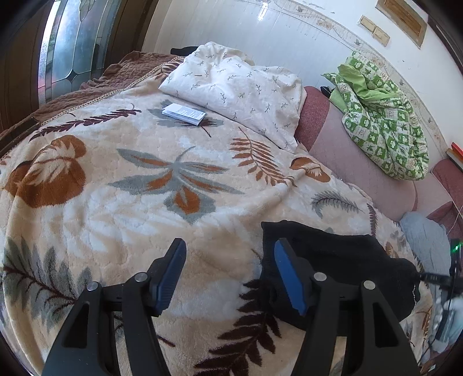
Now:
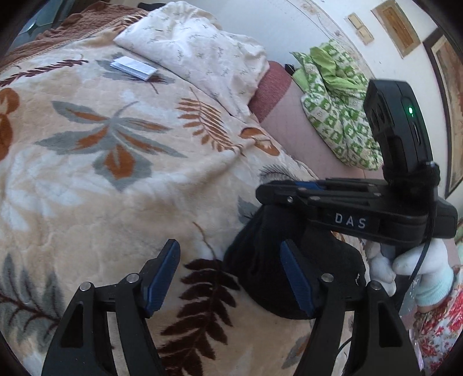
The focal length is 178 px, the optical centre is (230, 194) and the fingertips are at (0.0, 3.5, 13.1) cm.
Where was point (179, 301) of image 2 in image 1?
[237, 312]
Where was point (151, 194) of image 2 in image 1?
[217, 226]
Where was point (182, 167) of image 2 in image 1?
[241, 201]
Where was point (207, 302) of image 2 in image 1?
[261, 316]
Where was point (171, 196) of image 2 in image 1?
[233, 226]
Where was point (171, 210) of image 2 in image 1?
[234, 238]
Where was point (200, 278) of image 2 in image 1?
[256, 295]
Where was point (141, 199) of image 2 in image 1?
[209, 230]
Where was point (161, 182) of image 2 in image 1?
[224, 216]
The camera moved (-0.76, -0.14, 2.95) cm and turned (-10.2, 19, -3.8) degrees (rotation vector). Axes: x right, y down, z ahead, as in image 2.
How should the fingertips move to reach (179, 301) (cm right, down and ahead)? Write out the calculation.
In image 1: (237, 312)
Lens distortion: too large to triangulate
Depth ≈ 11.1 cm
Right of the camera ≈ -3.8 cm
Down from the camera ≈ 7.9 cm
Offset = (right, down, depth) - fingertips = (-3.8, 7.9, 11.1) - (0.0, 3.5, 13.1) = (-3.8, 4.4, -2.0) cm
Is that point where the fingertips would close? no
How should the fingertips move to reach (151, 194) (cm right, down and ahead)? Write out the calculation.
In image 1: (217, 226)
Lens distortion: small
Corrected for the turn = (217, 226) rotated by (10.2, -19, 3.8) degrees = (153, 192)
Shift in x = 153 - 151 = 2 px, too small to triangulate
Depth ≈ 13.1 cm
Right of the camera ≈ -6.2 cm
Down from the camera ≈ 0.0 cm
Offset = (right, down, depth) - fingertips = (-6.2, 0.0, 13.1) - (0.0, 3.5, 13.1) = (-6.2, -3.5, 0.0) cm
Is that point where the fingertips would close? no
